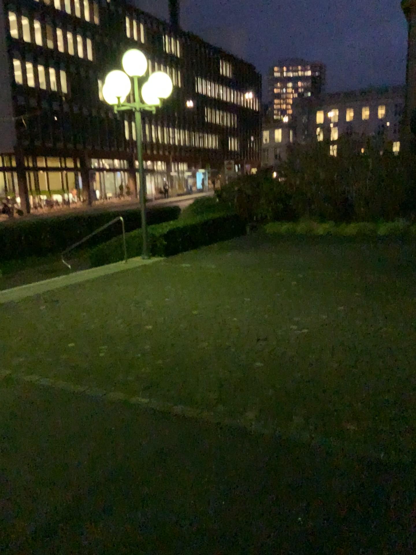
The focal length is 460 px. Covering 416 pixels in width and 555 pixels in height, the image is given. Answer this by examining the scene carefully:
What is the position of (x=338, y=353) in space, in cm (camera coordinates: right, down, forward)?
(114, 71, 403)

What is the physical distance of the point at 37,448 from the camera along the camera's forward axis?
2801 mm

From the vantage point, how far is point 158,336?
467 centimetres

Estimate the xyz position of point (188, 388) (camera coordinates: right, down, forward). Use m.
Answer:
(-0.14, 0.89, 3.51)

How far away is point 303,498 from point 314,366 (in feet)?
5.31

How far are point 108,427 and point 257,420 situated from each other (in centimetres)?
98

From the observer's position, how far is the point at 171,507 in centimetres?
226

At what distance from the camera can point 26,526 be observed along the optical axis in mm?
2170

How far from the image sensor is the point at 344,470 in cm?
247

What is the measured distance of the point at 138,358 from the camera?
4141mm

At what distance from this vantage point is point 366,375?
3.58 m

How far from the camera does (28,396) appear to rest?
349 centimetres

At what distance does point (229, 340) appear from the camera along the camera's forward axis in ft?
14.7

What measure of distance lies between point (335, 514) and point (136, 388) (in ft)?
5.98

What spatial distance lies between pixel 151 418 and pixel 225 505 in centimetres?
97

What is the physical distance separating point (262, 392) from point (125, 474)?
124cm

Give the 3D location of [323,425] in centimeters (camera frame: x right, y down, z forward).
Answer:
(73, 97, 293)
